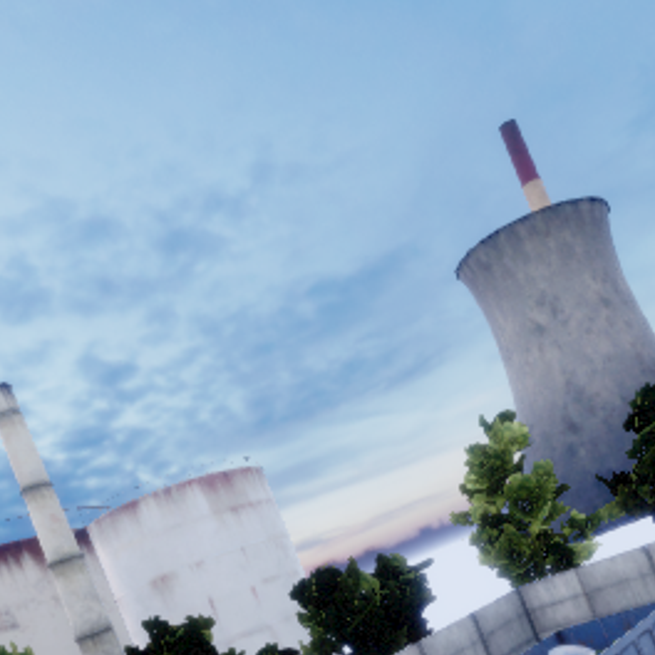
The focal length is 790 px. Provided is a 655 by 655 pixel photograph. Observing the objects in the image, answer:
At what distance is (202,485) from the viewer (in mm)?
57622

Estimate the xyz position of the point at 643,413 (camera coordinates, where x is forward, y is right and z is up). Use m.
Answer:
(28.30, 11.81, -3.13)

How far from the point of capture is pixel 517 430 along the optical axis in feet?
99.6

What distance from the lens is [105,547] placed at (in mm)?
58253

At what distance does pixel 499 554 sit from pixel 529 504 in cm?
225

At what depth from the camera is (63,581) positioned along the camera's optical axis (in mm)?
49431

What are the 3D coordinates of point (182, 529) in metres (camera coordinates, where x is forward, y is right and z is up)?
(56.09, -9.76, -14.23)

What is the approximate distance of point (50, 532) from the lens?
165 ft

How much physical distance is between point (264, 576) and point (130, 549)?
9.07 m

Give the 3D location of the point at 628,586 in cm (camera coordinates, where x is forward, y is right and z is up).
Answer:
(2393, 986, -850)

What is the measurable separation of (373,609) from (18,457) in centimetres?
3317

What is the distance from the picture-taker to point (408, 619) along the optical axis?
27205 millimetres

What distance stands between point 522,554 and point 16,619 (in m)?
67.7

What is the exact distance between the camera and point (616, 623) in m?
21.5

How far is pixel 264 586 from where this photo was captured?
55.9 metres

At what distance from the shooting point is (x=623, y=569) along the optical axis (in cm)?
2404
